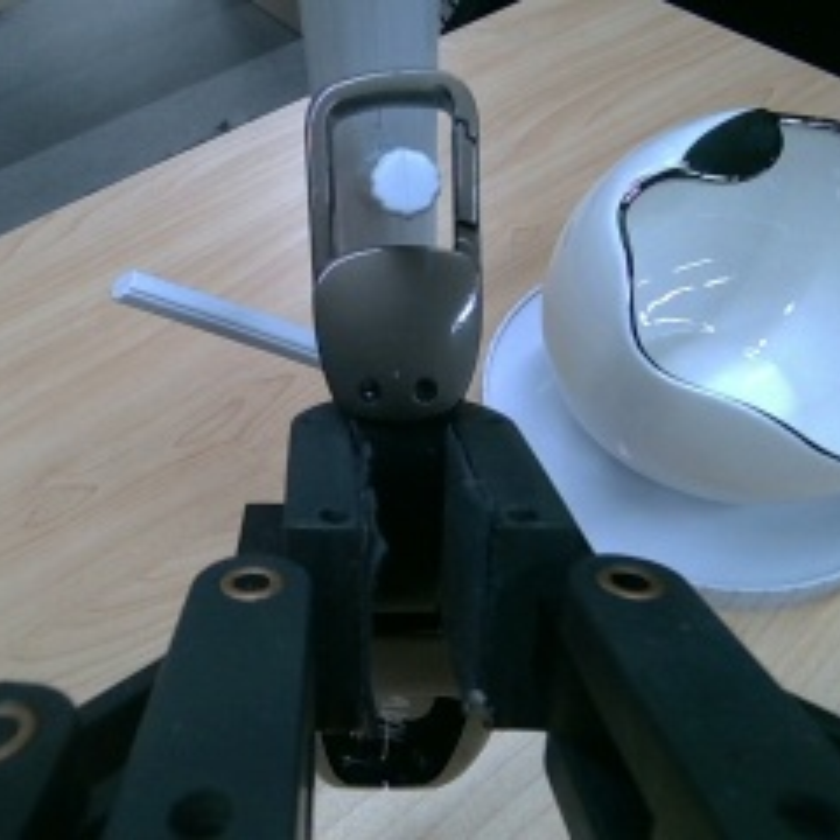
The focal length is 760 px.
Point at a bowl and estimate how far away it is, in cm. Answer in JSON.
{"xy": [768, 274], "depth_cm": 28.8}
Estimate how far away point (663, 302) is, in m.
0.298
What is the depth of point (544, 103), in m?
0.447
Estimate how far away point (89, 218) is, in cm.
42.3
